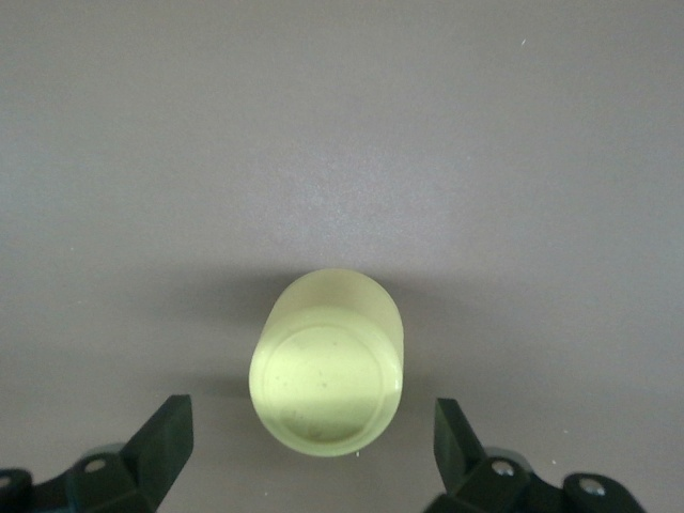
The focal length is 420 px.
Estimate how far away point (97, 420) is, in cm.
23.3
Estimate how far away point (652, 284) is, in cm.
22.7
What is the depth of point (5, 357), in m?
0.233
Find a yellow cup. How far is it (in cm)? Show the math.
Position in the image: (326, 371)
Endpoints: (251, 362), (402, 362)
Span in the image = 402 − 251 = 151 px
Actual span ≈ 5.5 cm
Depth = focal length × actual span ÷ span in the image = 420 × 5.5 ÷ 151 = 15.3 cm
